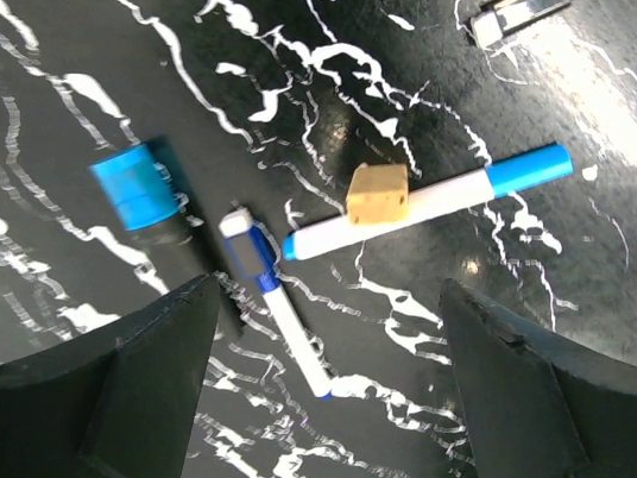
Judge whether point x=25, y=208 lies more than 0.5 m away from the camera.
no
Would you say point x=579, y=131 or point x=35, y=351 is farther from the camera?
point x=35, y=351
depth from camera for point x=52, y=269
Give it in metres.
0.250 m
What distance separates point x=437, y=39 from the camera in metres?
0.168 m
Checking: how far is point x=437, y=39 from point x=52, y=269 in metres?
0.222 m
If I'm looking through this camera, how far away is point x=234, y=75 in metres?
0.187 m
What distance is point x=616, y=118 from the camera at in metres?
0.169 m
